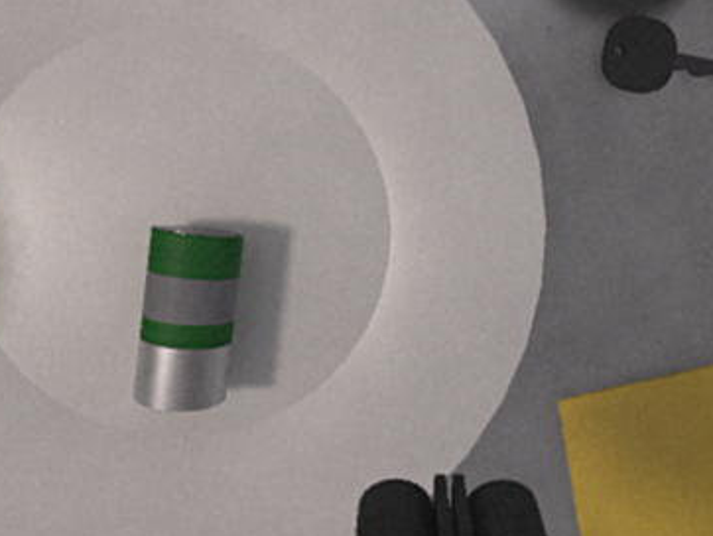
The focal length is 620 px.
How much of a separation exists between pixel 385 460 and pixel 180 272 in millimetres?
87

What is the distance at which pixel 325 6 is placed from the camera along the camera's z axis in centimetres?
18.6

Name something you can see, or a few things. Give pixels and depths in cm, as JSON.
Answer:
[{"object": "battery", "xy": [188, 318], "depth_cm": 17.7}, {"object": "plate", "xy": [209, 111], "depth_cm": 19.5}, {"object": "key", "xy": [652, 58], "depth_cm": 19.7}, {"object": "tile", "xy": [694, 485], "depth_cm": 21.7}]

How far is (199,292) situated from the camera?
0.581 feet

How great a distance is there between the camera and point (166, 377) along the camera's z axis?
7.05 inches

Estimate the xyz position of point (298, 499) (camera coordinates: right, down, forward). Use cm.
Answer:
(-1.8, 7.3, 20.4)

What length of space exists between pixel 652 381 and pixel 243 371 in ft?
0.459

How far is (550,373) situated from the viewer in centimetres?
21.3

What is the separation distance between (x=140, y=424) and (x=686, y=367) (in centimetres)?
18.6

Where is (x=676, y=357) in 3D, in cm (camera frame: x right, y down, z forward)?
(11.4, 3.2, 21.3)

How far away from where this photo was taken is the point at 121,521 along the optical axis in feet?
0.668

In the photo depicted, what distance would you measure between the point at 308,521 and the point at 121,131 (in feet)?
0.443

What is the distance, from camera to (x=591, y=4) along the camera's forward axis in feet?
0.647

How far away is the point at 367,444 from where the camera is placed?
0.203 meters

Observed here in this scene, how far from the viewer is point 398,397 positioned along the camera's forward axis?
0.662ft
